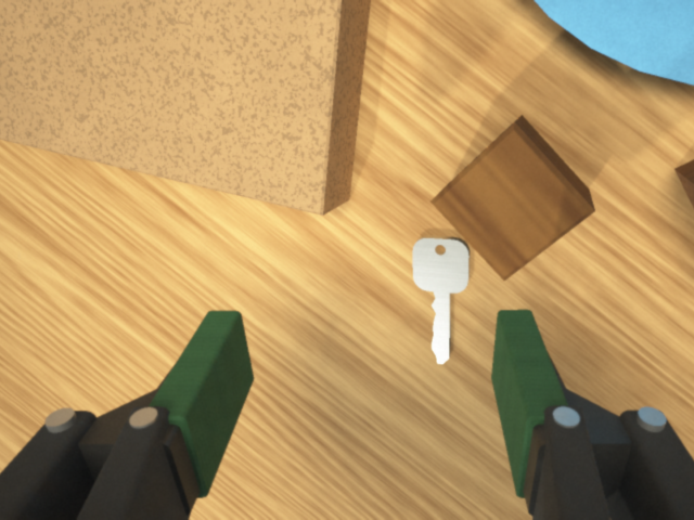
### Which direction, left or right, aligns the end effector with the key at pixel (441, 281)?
right

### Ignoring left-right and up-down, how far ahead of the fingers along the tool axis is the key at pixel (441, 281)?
6cm

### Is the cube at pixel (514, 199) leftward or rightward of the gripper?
right

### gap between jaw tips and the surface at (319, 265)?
8cm

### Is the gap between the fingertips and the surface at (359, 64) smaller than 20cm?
yes

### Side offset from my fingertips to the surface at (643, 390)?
right 10cm

